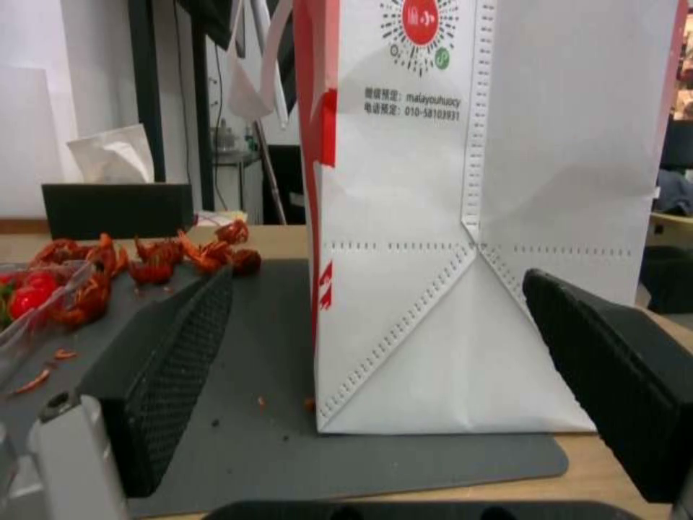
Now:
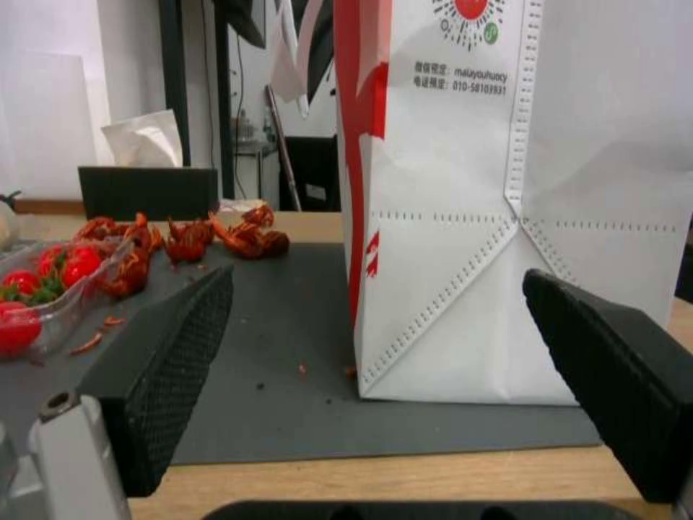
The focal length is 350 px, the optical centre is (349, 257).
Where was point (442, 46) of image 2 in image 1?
[393, 72]
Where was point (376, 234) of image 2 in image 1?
[329, 265]
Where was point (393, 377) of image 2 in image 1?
[351, 410]
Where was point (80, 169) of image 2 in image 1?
[44, 186]
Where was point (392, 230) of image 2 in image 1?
[345, 260]
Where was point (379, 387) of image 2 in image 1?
[337, 421]
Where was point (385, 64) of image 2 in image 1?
[334, 91]
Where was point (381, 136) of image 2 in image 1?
[331, 165]
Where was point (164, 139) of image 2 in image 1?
[134, 154]
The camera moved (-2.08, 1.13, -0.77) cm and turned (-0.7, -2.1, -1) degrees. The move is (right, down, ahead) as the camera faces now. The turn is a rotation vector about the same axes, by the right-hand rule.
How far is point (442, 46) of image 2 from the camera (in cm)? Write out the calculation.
Same point in image 1: (393, 72)
Lens distortion: small, but non-square pixels can throw off triangulation
Estimated depth ≈ 20.1 cm
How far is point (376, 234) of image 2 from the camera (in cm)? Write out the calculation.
Same point in image 1: (329, 265)
Lens distortion: small
Without the rotation = (329, 265) rotated by (0.7, 2.1, 1) degrees = (342, 260)
Disparity in x = 342 − 376 = -34 px
Pixels from centre = 342 − 349 = -7 px
Depth = (focal length × move right − pixels from centre × move ahead) ÷ disparity = (350 × (-2.08) − (-7) × (-0.77)) ÷ (-34) = (-728 − 5.39) ÷ (-34) = -733.39 ÷ (-34) = 21.6 cm
